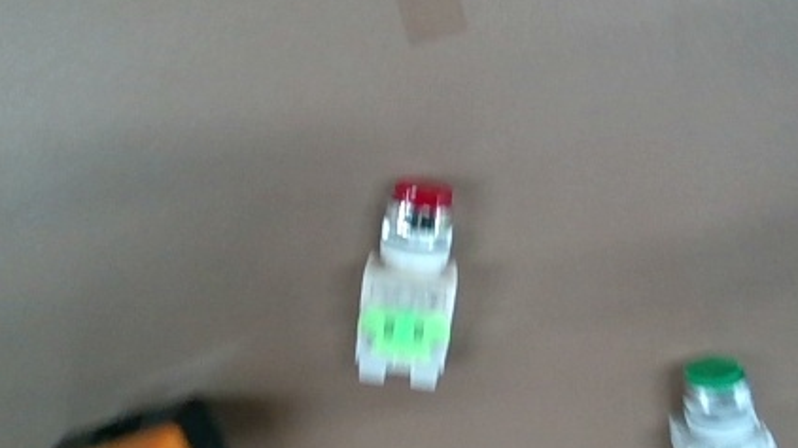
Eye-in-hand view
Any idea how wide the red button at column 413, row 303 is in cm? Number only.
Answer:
3.6
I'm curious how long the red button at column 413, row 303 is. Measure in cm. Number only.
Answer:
8.0
